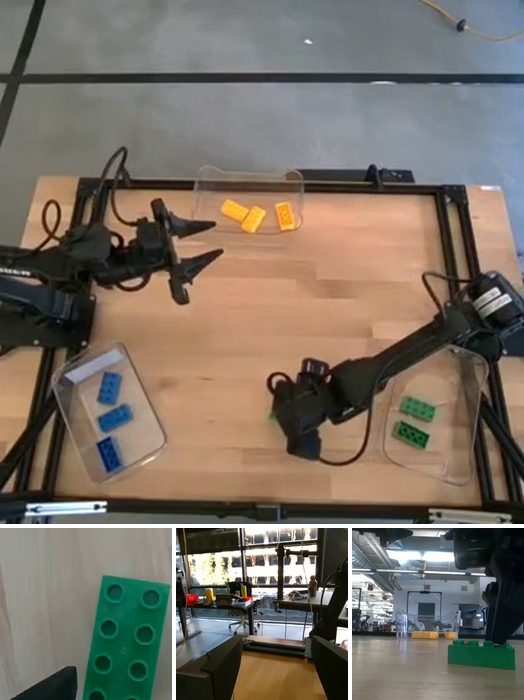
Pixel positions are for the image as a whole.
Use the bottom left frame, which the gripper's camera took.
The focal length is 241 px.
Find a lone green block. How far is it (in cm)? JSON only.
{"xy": [124, 648], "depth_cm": 10.6}
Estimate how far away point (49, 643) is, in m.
0.136
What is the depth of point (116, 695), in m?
0.105
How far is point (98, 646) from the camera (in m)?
0.107
